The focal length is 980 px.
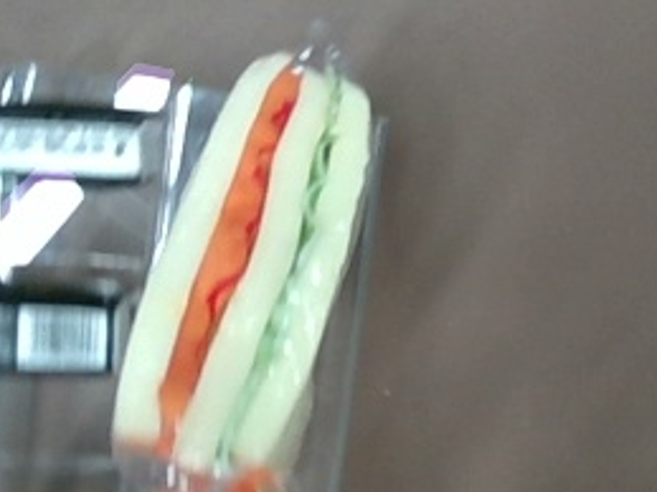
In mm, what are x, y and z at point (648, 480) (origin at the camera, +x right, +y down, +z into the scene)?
(171, 125, 520)

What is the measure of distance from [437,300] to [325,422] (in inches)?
3.39

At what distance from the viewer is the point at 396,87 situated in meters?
0.50

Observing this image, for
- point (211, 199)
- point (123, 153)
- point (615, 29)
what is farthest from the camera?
point (615, 29)

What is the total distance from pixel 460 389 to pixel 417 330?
39 mm

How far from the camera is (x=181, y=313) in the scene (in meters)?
0.27

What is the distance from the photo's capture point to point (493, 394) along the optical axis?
515 millimetres

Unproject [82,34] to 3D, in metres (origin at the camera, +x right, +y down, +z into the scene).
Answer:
(-0.124, -0.107, 0.494)

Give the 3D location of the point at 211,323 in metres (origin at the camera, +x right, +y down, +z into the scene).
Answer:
(-0.032, 0.021, 0.278)

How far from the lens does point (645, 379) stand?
51.3cm

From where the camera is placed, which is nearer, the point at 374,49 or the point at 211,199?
the point at 211,199

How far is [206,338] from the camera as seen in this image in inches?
10.77

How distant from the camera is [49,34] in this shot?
0.49m

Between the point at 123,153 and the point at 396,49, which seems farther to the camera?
the point at 396,49

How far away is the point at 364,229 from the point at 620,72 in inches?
6.11

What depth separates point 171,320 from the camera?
272 mm

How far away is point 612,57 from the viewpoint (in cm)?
49.2

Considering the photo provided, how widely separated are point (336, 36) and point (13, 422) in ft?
0.84

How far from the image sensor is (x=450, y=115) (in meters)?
0.50

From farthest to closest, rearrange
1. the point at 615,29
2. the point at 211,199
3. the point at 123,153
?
the point at 615,29 → the point at 123,153 → the point at 211,199

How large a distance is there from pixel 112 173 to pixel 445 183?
19.6cm

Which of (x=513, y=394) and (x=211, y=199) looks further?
(x=513, y=394)

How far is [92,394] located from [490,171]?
232mm
